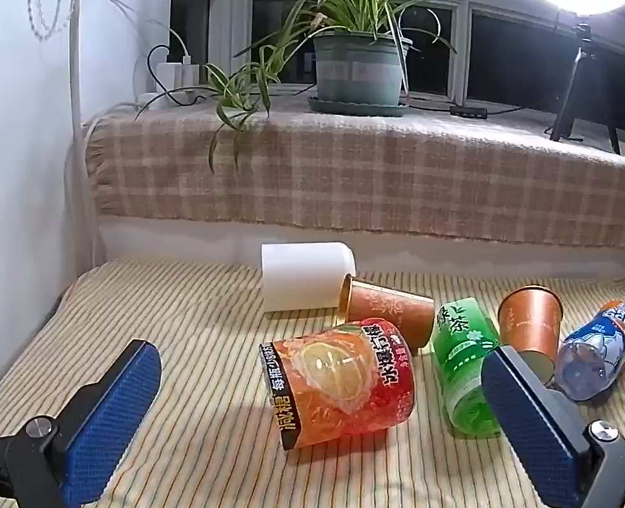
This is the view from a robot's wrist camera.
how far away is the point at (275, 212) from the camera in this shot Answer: 18.8 in
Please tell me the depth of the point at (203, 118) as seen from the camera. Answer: 17.5 in
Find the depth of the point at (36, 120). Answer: 14.7 in
